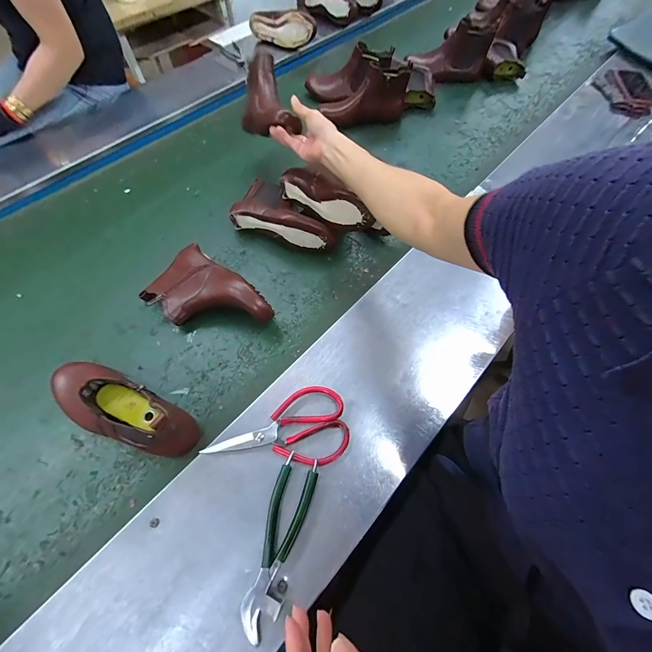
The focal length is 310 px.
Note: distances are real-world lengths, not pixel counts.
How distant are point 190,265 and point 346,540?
49.9 cm

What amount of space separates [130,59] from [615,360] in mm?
1915

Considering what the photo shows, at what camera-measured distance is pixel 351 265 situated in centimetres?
62.7

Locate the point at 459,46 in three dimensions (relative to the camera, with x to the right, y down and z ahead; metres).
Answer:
(0.388, -0.810, 0.896)

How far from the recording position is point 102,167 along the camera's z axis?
779mm

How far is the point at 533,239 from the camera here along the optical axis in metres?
0.212

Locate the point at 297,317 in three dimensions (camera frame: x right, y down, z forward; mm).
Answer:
(-53, -16, 574)

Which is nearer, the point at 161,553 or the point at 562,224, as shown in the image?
the point at 562,224

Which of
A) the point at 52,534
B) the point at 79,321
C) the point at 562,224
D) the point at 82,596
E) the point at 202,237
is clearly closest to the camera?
the point at 562,224

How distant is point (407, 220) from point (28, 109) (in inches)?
39.87

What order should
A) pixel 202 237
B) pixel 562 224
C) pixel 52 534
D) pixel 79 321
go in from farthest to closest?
pixel 202 237, pixel 79 321, pixel 52 534, pixel 562 224

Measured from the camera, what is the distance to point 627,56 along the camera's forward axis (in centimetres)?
93.8

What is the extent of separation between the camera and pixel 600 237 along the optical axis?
0.168 m

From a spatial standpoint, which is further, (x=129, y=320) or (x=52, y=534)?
(x=129, y=320)

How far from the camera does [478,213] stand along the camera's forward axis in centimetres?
27.5

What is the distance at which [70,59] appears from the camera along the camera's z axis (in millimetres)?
776

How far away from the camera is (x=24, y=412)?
0.493 m

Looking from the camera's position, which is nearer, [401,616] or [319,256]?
[401,616]

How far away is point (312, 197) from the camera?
597mm

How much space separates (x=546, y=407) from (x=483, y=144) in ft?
2.765

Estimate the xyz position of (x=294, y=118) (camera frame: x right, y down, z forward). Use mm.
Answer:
(-56, -363, 541)

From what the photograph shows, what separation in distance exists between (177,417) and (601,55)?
1.555m

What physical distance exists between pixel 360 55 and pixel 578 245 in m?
0.917
